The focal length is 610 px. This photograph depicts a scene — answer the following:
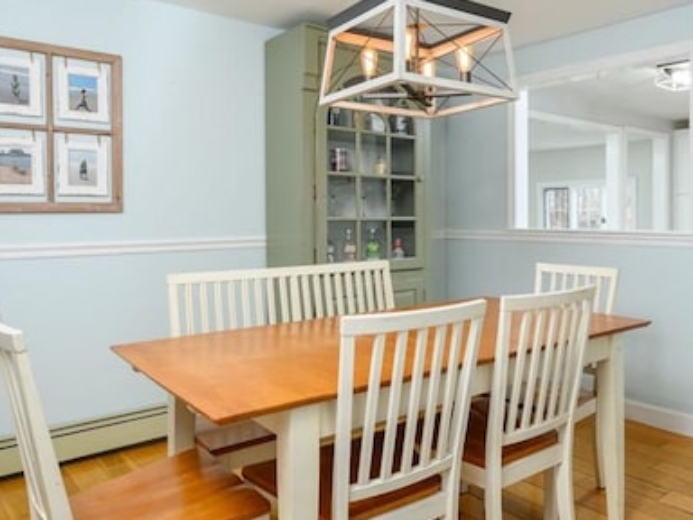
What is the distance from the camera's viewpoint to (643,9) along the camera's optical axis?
298 centimetres

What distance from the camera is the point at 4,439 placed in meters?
2.89

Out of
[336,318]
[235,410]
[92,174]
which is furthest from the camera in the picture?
[92,174]

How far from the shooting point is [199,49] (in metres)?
3.31

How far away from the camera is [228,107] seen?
3.41 meters

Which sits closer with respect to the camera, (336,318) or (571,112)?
(336,318)

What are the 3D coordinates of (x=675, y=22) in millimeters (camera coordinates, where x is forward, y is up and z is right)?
(2950, 1235, 1712)

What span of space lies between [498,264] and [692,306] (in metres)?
1.29

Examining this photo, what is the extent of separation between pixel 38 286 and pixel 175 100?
112 centimetres

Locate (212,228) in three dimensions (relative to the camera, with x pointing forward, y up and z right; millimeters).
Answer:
(3415, 177, -722)

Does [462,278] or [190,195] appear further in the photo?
[462,278]

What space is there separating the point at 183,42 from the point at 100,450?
2.09 m

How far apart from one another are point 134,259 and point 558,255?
239 cm

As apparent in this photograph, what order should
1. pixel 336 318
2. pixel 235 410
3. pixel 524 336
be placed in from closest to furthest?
1. pixel 235 410
2. pixel 524 336
3. pixel 336 318

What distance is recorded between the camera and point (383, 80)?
1720mm

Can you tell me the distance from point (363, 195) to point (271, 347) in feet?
5.97

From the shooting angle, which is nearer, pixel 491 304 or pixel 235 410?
pixel 235 410

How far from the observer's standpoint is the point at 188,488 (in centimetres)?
162

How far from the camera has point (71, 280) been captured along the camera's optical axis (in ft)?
9.93

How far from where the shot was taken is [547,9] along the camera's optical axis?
304 centimetres

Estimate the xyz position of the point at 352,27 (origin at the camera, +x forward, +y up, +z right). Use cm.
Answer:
(190, 73, 2)

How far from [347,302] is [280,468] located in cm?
139

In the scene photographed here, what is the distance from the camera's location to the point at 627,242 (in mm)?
3250
